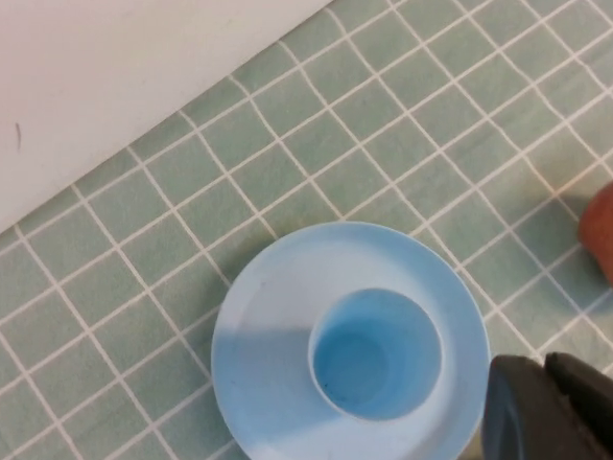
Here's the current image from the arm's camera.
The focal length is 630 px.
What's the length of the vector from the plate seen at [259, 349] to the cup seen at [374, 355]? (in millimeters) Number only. 85
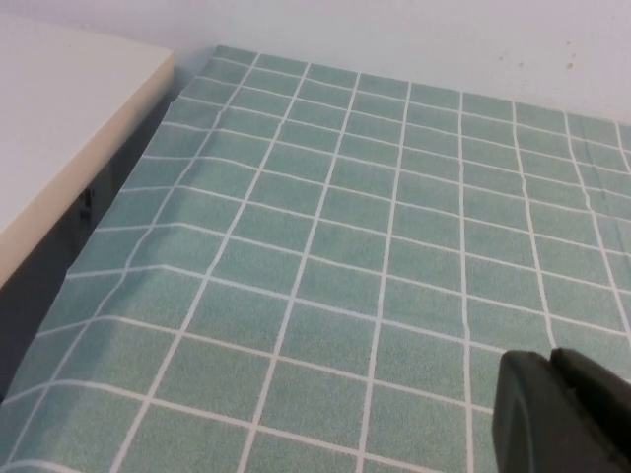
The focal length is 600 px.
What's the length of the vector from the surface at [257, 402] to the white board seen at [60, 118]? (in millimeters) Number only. 340
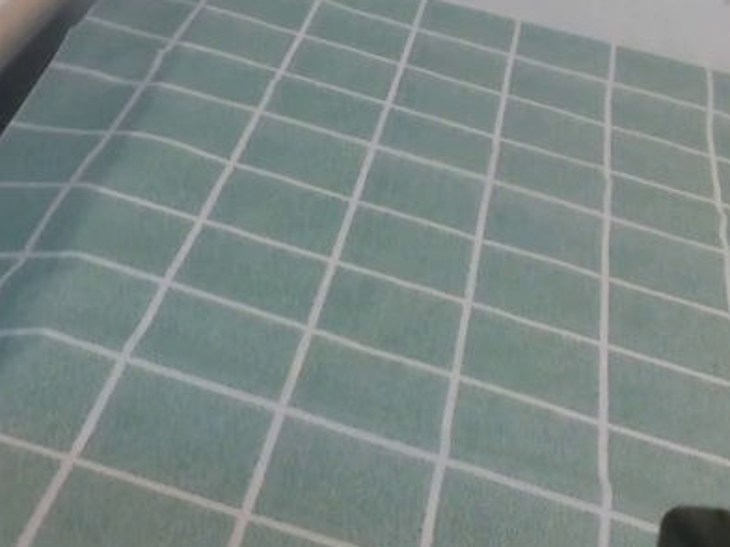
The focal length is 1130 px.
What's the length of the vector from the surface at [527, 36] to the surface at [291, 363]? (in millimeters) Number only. 349
